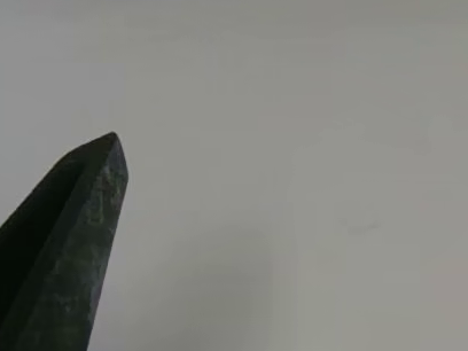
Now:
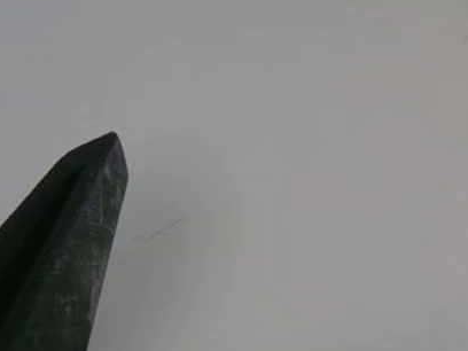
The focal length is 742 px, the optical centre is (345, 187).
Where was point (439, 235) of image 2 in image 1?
out of view
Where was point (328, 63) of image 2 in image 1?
out of view
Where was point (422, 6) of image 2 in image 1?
out of view
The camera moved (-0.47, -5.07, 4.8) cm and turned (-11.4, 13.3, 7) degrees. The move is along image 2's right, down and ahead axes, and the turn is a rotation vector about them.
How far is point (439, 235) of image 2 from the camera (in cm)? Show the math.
In image 1: out of view, so can't triangulate
Estimated depth ≈ 26.0 cm
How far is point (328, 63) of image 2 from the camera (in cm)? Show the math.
In image 1: out of view, so can't triangulate
Estimated depth ≈ 26.4 cm
